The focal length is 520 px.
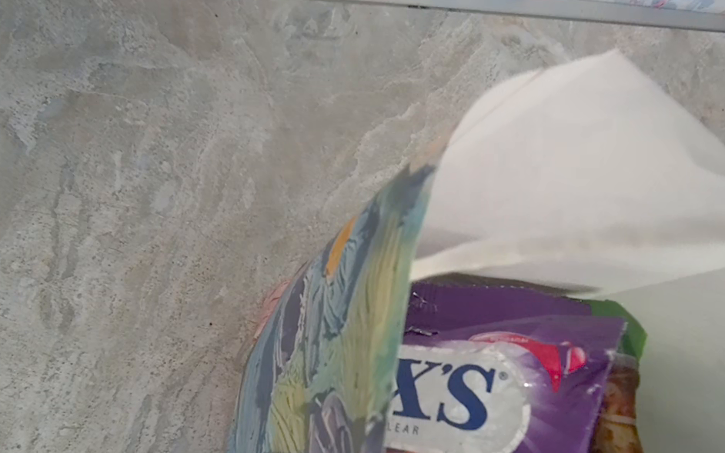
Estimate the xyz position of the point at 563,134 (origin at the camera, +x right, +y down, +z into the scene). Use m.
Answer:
(0.047, -0.019, 0.128)

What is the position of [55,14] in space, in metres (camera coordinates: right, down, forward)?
(-0.200, -0.125, 0.356)

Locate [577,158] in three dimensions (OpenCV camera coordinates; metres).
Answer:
(0.053, -0.014, 0.134)

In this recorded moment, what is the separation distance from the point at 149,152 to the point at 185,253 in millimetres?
67

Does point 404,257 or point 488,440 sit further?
point 488,440

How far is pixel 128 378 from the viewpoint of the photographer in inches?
11.65

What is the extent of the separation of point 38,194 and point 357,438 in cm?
30.6

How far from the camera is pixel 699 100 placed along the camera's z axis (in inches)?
24.46

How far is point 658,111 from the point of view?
130 mm

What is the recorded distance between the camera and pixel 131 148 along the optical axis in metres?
0.346

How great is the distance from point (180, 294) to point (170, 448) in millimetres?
89

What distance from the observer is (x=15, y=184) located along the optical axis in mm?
310

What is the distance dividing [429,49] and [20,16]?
0.304 m

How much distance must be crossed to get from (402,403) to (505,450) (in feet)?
0.107

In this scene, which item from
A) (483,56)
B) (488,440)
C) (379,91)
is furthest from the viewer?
(483,56)

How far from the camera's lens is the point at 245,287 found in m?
0.344

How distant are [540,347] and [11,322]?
0.932 feet

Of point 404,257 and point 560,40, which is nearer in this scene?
point 404,257

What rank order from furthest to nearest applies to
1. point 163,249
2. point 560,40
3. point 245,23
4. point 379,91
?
point 560,40 → point 379,91 → point 245,23 → point 163,249

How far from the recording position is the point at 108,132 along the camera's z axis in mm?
343

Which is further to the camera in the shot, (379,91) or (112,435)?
(379,91)

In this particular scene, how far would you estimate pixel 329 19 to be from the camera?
44.6 cm

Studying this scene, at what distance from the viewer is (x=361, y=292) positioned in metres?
0.097
